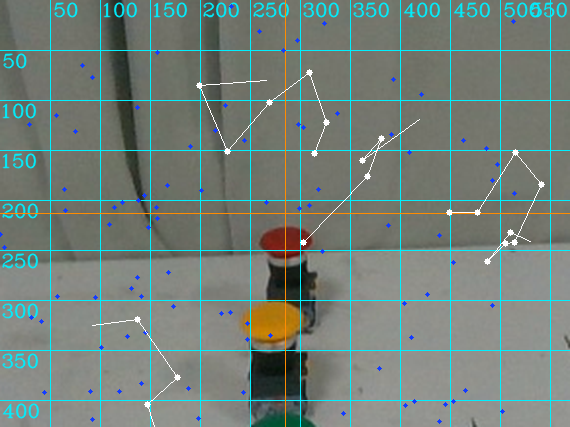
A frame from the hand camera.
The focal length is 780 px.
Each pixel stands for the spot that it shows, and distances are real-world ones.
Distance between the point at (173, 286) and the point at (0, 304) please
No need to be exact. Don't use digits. Six inches
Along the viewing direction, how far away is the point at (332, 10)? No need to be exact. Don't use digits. Twenty-three inches
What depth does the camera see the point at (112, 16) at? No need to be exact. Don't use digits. Twenty-three inches
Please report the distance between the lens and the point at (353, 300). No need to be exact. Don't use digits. Twenty-five inches
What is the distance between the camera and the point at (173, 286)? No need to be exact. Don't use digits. Twenty-six inches
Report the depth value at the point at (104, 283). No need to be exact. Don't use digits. Twenty-seven inches
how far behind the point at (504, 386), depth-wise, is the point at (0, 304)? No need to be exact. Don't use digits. Six inches
